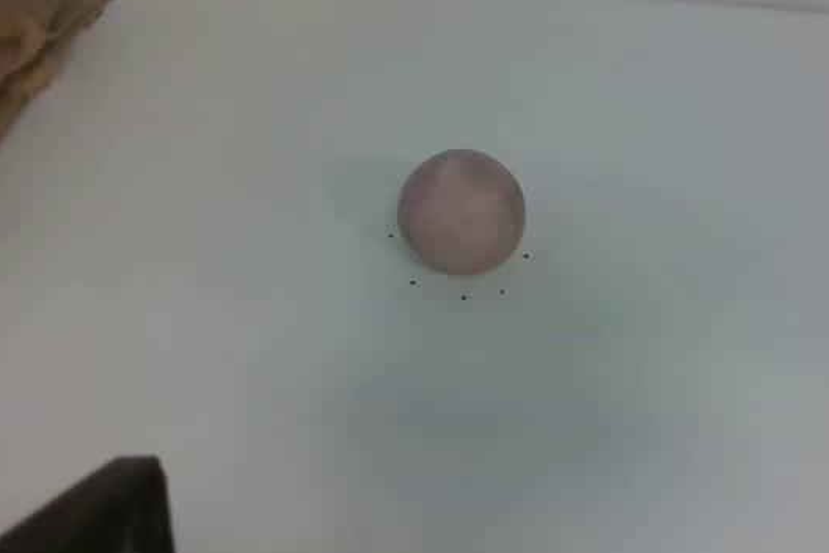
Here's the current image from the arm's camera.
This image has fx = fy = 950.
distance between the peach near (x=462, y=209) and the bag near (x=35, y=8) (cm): 33.9
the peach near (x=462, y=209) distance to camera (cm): 47.5
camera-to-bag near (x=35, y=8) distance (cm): 61.4
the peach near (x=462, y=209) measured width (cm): 6.6
